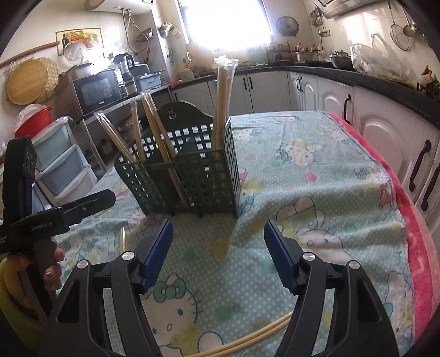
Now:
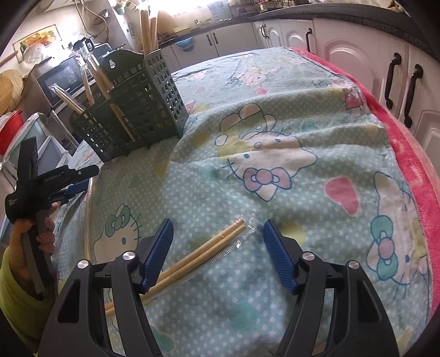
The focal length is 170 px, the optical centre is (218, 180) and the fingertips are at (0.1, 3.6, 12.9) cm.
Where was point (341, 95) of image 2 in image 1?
[378, 192]
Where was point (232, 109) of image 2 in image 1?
[289, 200]
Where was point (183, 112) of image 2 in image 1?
[238, 186]
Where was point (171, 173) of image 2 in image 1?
[233, 259]
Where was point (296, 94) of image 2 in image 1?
[344, 191]
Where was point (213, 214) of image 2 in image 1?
[273, 303]
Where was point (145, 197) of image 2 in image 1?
[203, 275]
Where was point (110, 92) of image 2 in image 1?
[175, 156]
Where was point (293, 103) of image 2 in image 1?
[340, 201]
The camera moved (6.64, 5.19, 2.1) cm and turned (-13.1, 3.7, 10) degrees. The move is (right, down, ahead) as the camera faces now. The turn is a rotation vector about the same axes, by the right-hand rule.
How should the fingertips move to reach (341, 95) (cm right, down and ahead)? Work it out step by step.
Same point in image 1: (378, 192)
Lens distortion: too large to triangulate
Depth by eye ≈ 16.7 cm
Right of the camera ≈ 17.1 cm
Down from the camera ≈ -11.9 cm
Offset = (right, down, depth) - fingertips = (17.1, -11.9, 16.7) - (0.1, 3.6, 12.9) = (17.0, -15.5, 3.8) cm
Would closing now pinch that exact spot? no
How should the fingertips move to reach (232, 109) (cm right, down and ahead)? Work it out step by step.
Same point in image 1: (289, 200)
Lens distortion: too large to triangulate
Depth by eye ≈ 20.8 cm
Right of the camera ≈ 1.8 cm
Down from the camera ≈ -9.3 cm
Offset = (right, down, depth) - fingertips = (1.8, -9.3, 20.8) - (0.1, 3.6, 12.9) = (1.7, -12.9, 7.9) cm
Would closing now pinch that exact spot? no
